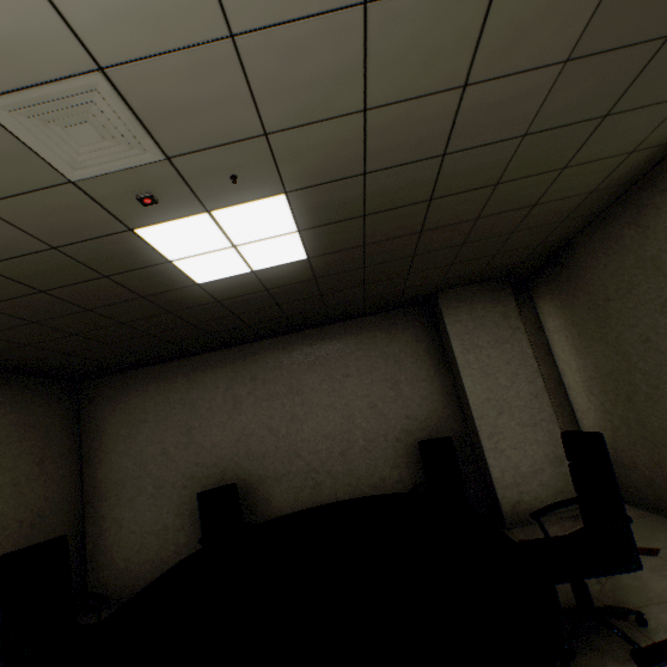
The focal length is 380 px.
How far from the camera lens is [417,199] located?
276cm

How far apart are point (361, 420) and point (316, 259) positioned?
2738 mm

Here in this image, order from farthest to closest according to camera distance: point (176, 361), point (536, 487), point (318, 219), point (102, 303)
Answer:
point (176, 361), point (536, 487), point (102, 303), point (318, 219)

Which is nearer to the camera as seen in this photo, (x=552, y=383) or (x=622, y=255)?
(x=622, y=255)

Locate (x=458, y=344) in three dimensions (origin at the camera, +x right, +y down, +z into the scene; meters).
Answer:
(1.65, 0.15, 5.06)

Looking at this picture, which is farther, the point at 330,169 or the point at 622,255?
the point at 622,255

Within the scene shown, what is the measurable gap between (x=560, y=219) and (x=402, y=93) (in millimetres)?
2655

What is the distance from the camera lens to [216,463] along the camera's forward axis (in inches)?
211

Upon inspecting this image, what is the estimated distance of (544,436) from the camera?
4.73 metres

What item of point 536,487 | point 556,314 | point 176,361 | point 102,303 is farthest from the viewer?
point 176,361

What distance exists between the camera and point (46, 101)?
1464 mm

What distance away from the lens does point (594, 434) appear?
2456mm

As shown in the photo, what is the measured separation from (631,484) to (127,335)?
5.85 metres

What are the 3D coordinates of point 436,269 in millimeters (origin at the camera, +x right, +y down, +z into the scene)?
(1174, -728, 4328)

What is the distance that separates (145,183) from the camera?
202 cm

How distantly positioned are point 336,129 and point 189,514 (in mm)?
5196

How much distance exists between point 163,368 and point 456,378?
4.24 m

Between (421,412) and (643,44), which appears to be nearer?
(643,44)

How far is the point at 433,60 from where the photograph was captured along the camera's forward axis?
5.46ft

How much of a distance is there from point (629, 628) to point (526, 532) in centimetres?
196

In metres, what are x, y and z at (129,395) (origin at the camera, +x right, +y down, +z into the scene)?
(-3.01, 0.91, 5.67)

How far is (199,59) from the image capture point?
1436 mm

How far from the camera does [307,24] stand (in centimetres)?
140
